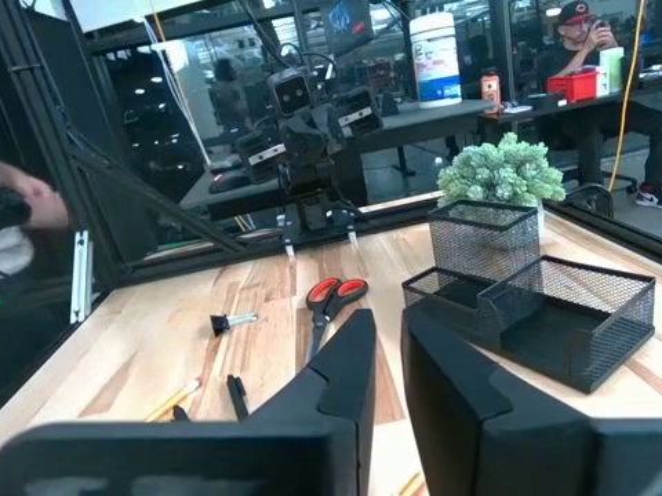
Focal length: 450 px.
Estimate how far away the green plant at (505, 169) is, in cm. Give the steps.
Actual span ≈ 13.9 cm
Opposite edges: (444, 168), (558, 170)
Span in pixels = √((558 - 444)² + (170 - 168)²) = 114 px
Depth = focal length · actual span / span in pixels = 450 · 13.9 / 114 = 54.9 cm
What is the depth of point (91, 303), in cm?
67.7
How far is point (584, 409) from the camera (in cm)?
31.4
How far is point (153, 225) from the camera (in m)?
0.850
